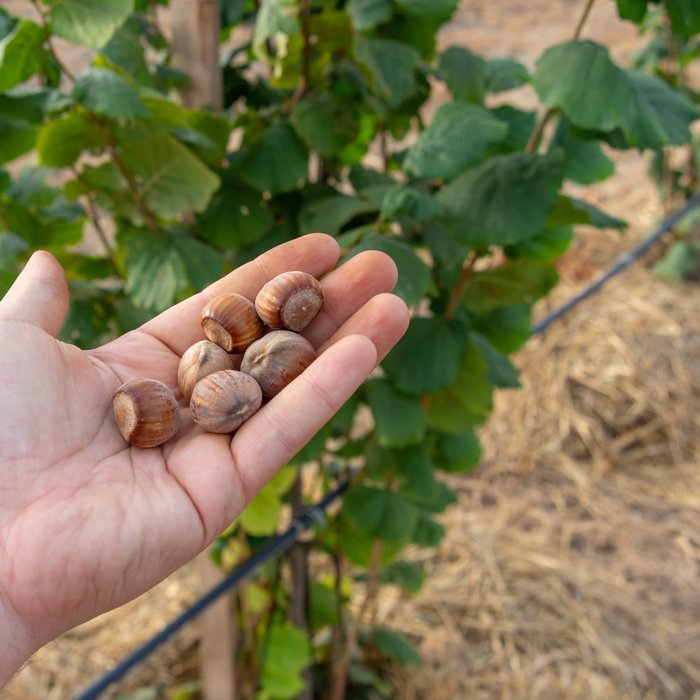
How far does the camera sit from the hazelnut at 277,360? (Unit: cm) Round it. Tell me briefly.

Roughly 26 centimetres from the viewpoint.

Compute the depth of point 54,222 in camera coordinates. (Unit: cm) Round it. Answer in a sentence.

I'd estimate 31 centimetres.

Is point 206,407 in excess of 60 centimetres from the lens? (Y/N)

N.

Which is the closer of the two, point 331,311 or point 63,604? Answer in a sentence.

Point 63,604 sits closer.

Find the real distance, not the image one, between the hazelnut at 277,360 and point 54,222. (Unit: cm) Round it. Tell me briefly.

Close to 11 centimetres.

